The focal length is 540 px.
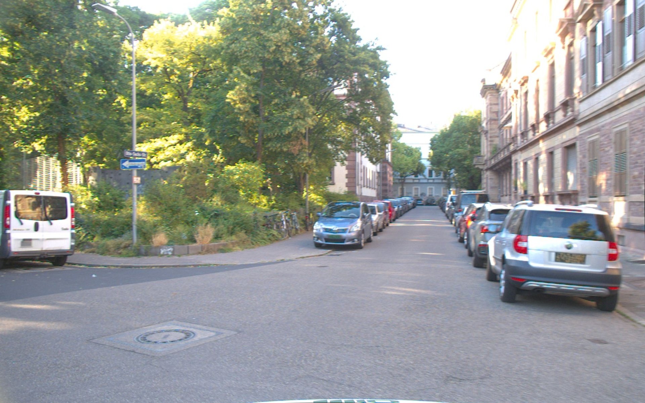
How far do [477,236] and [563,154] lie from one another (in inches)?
622

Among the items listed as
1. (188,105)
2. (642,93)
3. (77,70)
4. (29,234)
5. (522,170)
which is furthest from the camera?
(188,105)

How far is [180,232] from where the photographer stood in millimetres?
16585

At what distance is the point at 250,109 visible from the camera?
27289mm

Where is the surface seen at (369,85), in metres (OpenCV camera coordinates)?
(2.01, -5.22, 26.38)

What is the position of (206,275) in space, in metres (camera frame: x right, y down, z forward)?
(-2.80, 1.71, 12.52)

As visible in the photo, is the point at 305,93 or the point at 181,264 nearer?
the point at 181,264

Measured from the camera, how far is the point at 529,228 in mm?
8707

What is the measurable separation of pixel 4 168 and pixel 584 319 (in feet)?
82.4

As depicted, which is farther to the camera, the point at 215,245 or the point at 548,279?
the point at 215,245

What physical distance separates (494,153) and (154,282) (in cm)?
4809

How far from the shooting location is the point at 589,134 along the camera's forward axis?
20.6m

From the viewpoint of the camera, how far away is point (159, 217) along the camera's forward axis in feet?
58.4

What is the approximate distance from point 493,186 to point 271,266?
4472 centimetres

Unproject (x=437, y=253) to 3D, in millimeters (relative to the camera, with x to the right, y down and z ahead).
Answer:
(3596, 1707, 17779)

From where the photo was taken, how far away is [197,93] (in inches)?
1856

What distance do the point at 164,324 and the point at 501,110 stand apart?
170ft

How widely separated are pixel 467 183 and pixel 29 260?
64.3 m

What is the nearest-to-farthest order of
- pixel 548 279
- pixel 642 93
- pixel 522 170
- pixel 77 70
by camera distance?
pixel 548 279
pixel 642 93
pixel 77 70
pixel 522 170

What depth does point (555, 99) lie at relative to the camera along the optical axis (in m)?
25.9

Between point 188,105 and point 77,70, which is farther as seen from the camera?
point 188,105

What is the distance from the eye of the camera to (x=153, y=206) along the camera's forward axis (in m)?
19.3

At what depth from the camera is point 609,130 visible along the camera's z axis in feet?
60.6
